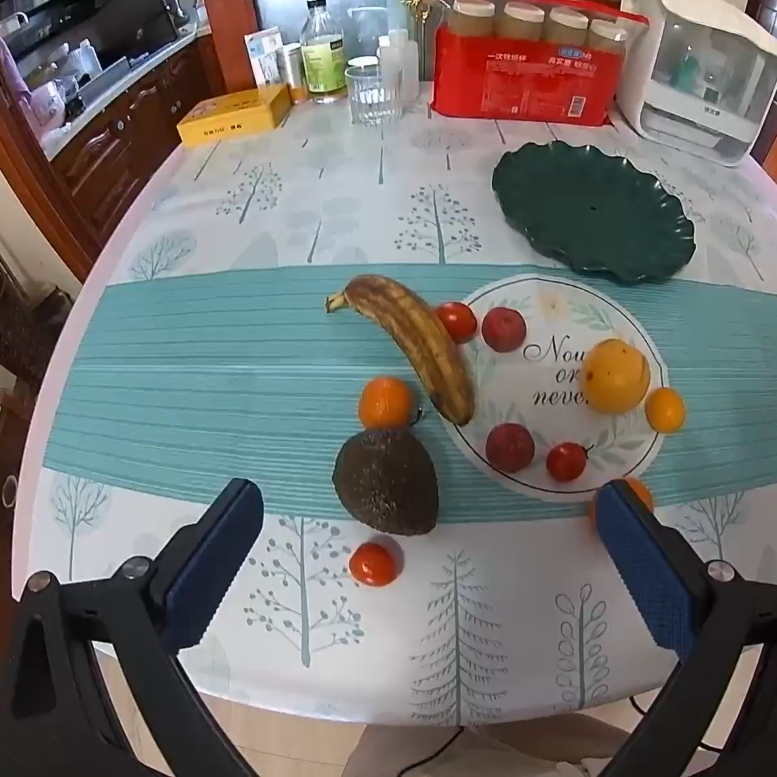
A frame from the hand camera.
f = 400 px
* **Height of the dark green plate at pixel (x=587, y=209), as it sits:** 2 centimetres
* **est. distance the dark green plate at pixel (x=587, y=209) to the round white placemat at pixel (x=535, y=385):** 24 centimetres
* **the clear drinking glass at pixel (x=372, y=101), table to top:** 7 centimetres
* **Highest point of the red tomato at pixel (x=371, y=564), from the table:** 2 centimetres
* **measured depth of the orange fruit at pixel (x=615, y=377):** 25 centimetres
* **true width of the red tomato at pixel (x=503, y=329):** 3 centimetres
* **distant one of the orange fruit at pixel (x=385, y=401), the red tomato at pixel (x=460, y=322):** the red tomato
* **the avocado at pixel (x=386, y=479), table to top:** 6 centimetres
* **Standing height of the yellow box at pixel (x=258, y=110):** 5 centimetres
